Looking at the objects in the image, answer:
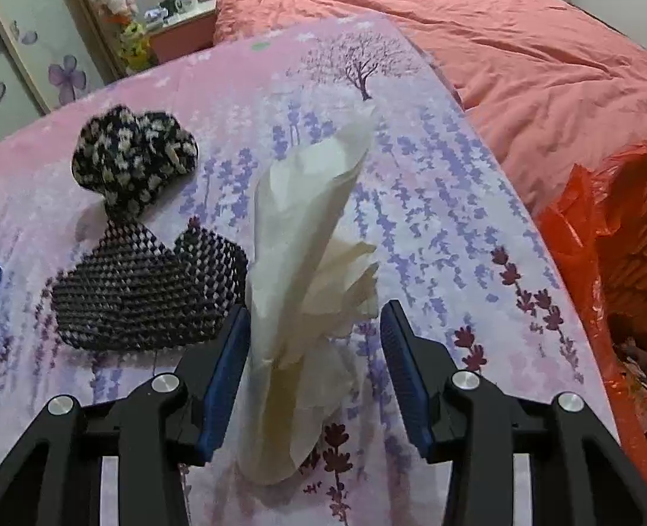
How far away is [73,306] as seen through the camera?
0.175 metres

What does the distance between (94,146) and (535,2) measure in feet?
5.036

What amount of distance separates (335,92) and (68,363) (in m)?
0.252

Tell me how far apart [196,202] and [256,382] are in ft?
0.436

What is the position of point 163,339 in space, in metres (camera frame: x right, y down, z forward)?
(-0.073, 0.037, 0.155)

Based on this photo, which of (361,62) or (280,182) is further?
(361,62)

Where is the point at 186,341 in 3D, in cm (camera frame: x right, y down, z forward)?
(-6.1, 3.6, 15.4)

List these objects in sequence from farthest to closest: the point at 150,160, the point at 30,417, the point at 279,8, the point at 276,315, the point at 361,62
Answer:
the point at 279,8 → the point at 361,62 → the point at 150,160 → the point at 30,417 → the point at 276,315

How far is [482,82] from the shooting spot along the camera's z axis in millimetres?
685

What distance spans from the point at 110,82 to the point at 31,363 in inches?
94.46

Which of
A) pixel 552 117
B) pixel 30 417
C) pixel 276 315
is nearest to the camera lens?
pixel 276 315

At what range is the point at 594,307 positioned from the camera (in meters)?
0.134

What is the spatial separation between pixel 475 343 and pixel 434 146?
121mm

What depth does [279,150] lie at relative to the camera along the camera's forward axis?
0.726 feet

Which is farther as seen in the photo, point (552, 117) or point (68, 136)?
point (552, 117)

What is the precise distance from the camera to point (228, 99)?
27.6 centimetres

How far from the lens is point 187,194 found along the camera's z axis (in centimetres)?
21.3

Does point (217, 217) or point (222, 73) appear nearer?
point (217, 217)

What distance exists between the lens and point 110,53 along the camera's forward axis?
5.892ft

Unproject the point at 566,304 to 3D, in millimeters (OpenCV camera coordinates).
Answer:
(105, 21, 133)

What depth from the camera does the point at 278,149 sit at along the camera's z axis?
0.729 ft

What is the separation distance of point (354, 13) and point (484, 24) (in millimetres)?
455

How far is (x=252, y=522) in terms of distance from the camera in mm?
108
